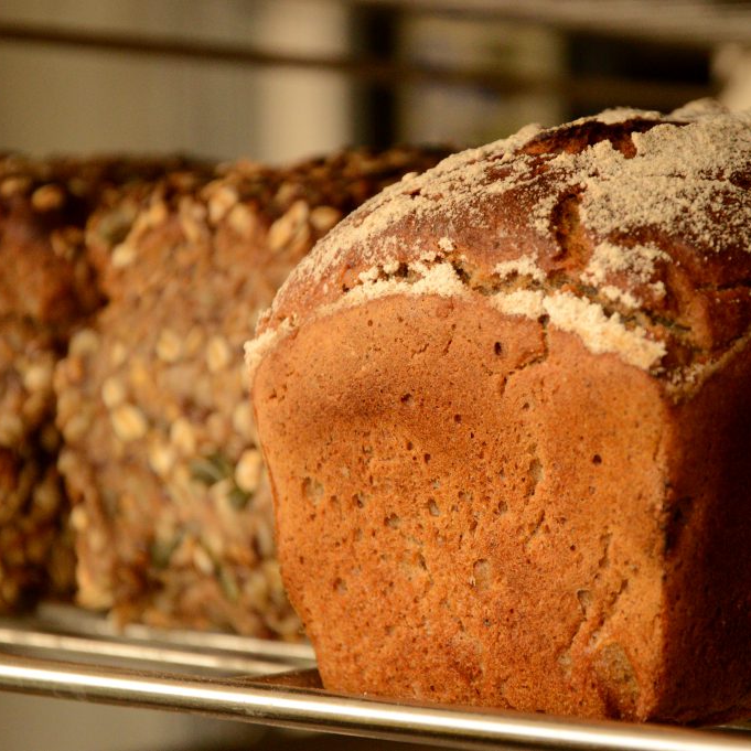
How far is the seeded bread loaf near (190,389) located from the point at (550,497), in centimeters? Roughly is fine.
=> Estimated: 12 cm.
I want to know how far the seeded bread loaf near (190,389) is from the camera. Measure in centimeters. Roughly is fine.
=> About 48 cm from the camera.
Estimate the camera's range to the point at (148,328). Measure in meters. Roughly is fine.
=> Its depth is about 0.49 m.
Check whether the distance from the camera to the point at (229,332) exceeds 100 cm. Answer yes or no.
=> no
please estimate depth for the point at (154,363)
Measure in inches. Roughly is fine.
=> Approximately 19 in.
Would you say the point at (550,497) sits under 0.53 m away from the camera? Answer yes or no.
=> yes
